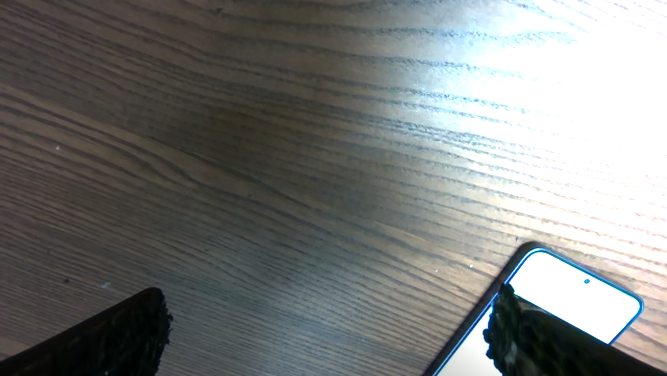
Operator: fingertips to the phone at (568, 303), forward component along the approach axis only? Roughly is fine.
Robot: 68 mm
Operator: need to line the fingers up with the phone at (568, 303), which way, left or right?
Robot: right
